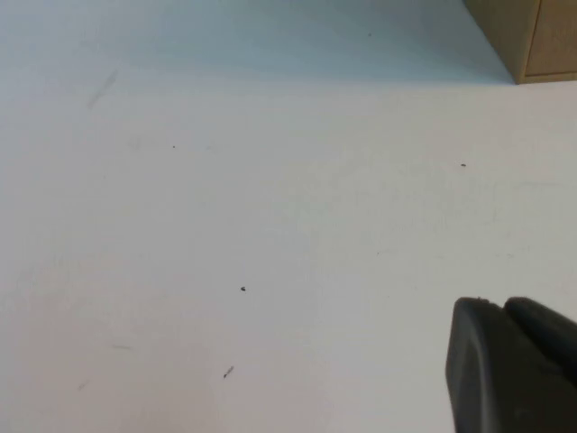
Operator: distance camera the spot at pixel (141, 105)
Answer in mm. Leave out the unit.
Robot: 441
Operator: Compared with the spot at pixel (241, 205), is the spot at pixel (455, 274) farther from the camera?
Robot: no
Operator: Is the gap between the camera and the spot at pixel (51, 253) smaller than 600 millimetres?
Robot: yes
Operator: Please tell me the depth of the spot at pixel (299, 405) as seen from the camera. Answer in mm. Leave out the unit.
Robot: 238
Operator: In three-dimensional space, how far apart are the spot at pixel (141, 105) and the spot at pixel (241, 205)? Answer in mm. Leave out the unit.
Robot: 158
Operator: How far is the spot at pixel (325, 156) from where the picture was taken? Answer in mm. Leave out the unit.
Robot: 371
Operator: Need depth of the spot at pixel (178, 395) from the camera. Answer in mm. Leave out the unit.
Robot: 247
